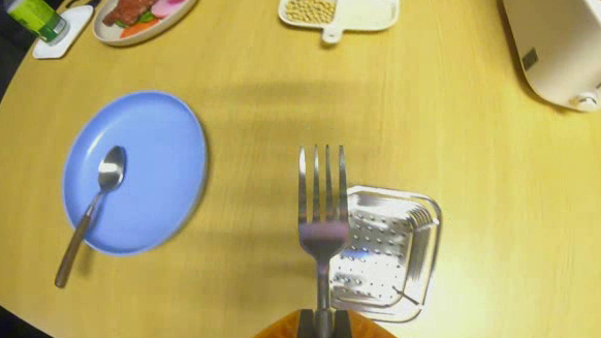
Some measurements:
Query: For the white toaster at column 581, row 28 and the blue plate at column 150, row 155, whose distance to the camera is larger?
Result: the blue plate
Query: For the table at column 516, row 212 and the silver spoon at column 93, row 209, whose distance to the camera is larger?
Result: the silver spoon
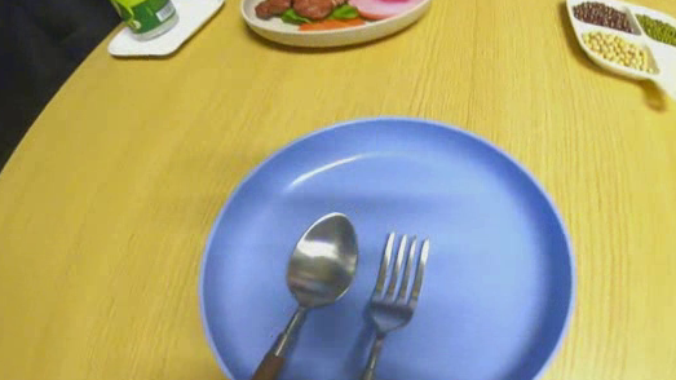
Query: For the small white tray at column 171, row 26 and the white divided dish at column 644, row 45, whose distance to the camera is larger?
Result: the small white tray
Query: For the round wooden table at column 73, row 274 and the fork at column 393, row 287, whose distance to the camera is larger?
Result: the round wooden table
